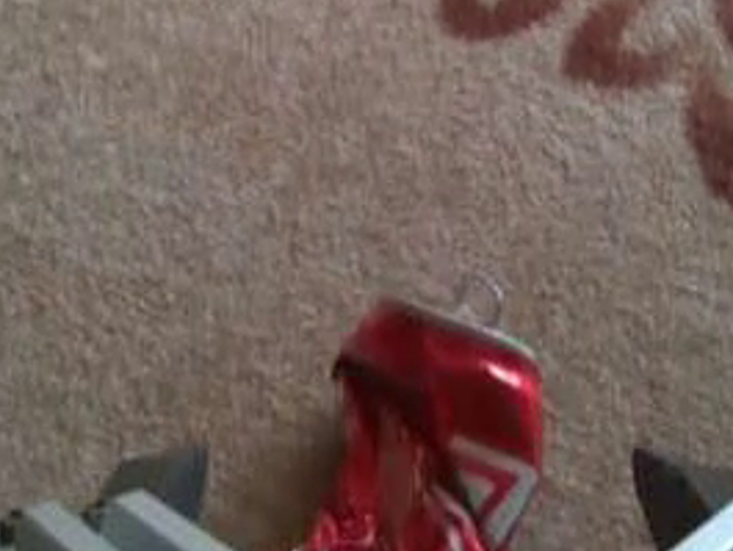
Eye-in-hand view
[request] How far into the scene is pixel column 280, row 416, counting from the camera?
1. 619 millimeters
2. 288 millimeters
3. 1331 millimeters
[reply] 2
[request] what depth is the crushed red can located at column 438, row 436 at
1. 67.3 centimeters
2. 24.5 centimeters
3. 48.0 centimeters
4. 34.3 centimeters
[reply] 2
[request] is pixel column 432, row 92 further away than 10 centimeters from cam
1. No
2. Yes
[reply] 2
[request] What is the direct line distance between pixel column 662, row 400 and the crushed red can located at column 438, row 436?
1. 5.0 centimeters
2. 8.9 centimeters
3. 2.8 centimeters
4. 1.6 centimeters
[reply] 2
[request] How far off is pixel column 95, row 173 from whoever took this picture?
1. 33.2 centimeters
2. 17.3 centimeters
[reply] 1
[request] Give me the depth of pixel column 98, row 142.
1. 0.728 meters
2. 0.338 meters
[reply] 2
